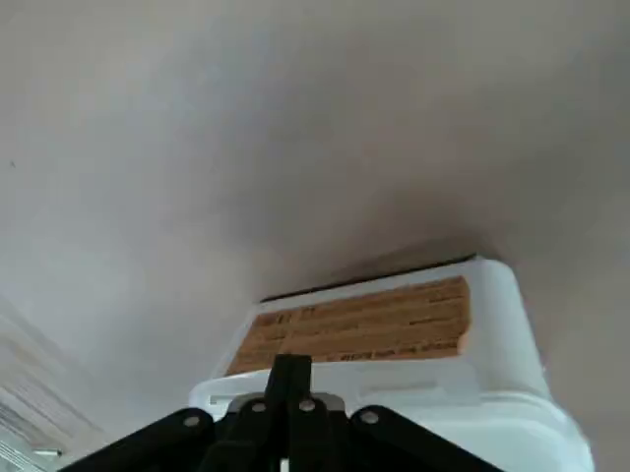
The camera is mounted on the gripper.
How much farther point (6, 240) is than point (559, 327) from the camera: 108 millimetres.
How much farther point (88, 349) is than point (551, 343) from the camera: 192 millimetres.
How much farther point (64, 159) is than point (274, 44) from the camera: 85 millimetres.
Point (552, 245) lies at roughly 222 millimetres from the camera.
A string stretched from point (64, 159) to point (6, 240) would measure 151 millimetres.
